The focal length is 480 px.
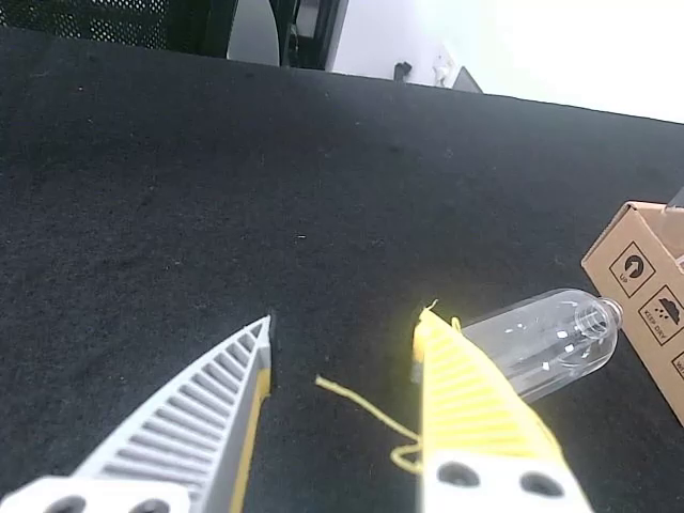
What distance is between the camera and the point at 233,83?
0.366 meters

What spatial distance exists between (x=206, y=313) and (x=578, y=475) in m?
0.177

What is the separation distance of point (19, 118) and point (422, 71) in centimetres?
157.3

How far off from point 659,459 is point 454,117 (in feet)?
0.934

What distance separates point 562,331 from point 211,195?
0.200m

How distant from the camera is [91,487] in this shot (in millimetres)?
69

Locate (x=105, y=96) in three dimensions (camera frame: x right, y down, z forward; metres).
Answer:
(-0.146, -0.101, 0.318)

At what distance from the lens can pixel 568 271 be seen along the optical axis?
0.302 meters

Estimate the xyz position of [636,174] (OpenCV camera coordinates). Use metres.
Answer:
(0.259, -0.064, 0.409)

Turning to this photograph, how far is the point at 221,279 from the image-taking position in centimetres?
23.8

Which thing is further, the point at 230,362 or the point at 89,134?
the point at 89,134

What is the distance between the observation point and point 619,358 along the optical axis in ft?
0.852

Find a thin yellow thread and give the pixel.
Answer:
(364, 402)

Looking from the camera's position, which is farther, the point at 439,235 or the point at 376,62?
the point at 376,62

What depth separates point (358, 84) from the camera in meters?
0.410

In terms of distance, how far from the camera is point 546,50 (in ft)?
3.497

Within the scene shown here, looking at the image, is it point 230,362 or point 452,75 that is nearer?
point 230,362

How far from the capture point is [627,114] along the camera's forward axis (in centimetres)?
49.3
